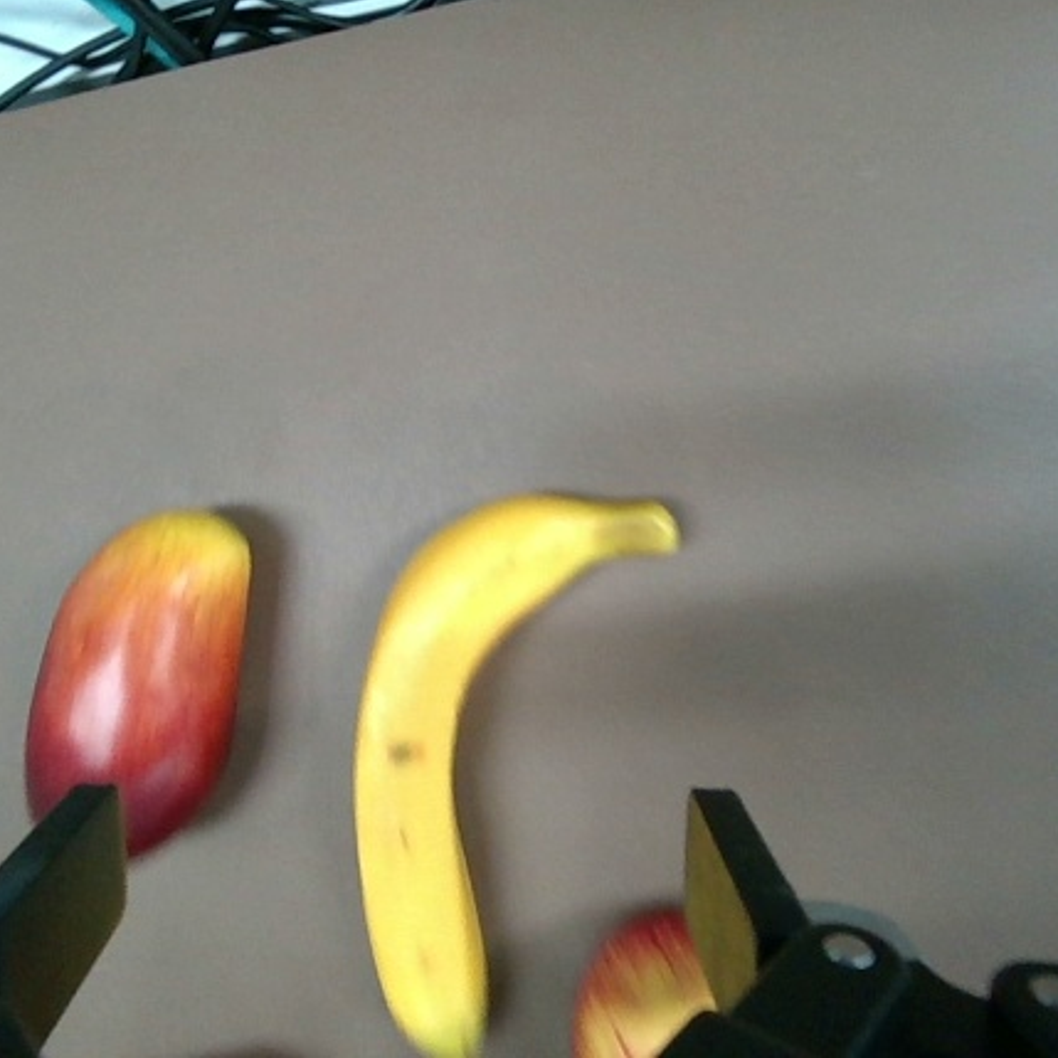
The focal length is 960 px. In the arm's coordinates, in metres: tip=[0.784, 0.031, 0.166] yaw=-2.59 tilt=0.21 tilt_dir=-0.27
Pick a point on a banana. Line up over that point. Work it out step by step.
Banana: pixel (420, 763)
Going straight down, the gripper lands at: (507, 689)
Error right in the image ~ -0.023 m
Error up in the image ~ -0.016 m
Image right, in the arm's axes = (cos(yaw), sin(yaw)) = (cos(-2.59), sin(-2.59)) = (-0.852, -0.524)
Image up, in the arm's axes = (-sin(yaw), cos(yaw)) = (0.524, -0.852)
Move = error right * image right + error up * image up = -0.023 * (-0.852, -0.524) + (-0.016) * (0.524, -0.852) = (0.011, 0.026) m
Target = tip + move = (0.784, 0.031) + (0.011, 0.026) = (0.795, 0.057) m
Length of the move = sqrt(0.011**2 + 0.026**2) = 0.028 m
Lined up to begin with (within 0.02 m)? 0.028 >= 0.02, so no
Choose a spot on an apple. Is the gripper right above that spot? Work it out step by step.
Apple: pixel (635, 987)
Going straight down, the gripper lands at: (507, 689)
Error right in the image ~ 0.040 m
Error up in the image ~ -0.078 m
Image right, in the arm's axes = (cos(yaw), sin(yaw)) = (cos(-2.59), sin(-2.59)) = (-0.852, -0.524)
Image up, in the arm's axes = (-sin(yaw), cos(yaw)) = (0.524, -0.852)
Move = error right * image right + error up * image up = 0.040 * (-0.852, -0.524) + (-0.078) * (0.524, -0.852) = (-0.075, 0.045) m
Target = tip + move = (0.784, 0.031) + (-0.075, 0.045) = (0.709, 0.076) m
Length of the move = sqrt((-0.075)**2 + 0.045**2) = 0.087 m
Lined up (within 0.02 m)? 0.087 >= 0.02, so no
